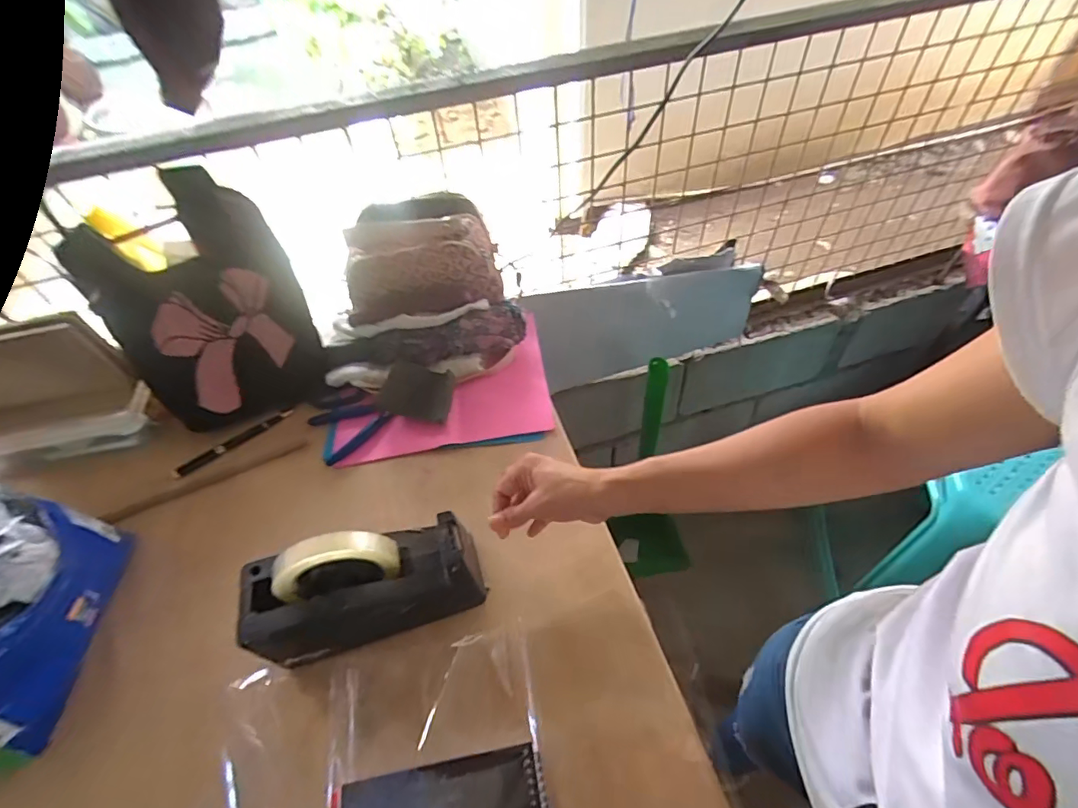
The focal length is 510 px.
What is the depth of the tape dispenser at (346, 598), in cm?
45.9
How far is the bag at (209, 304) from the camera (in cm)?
64.2
